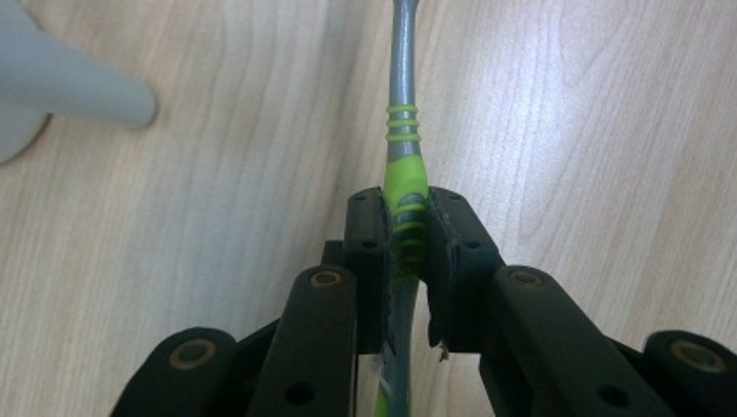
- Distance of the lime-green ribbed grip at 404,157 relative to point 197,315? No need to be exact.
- 10 cm
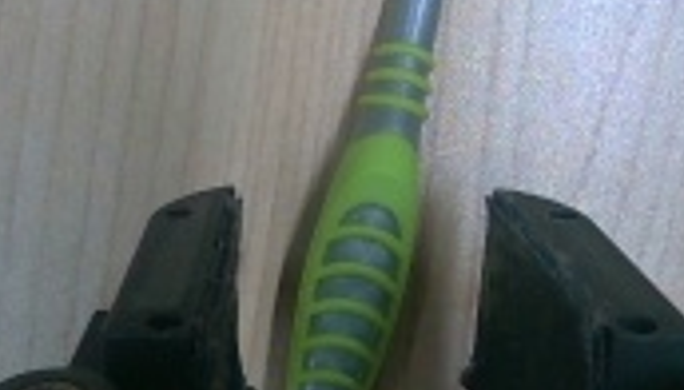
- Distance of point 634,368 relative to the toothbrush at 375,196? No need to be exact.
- 4 cm
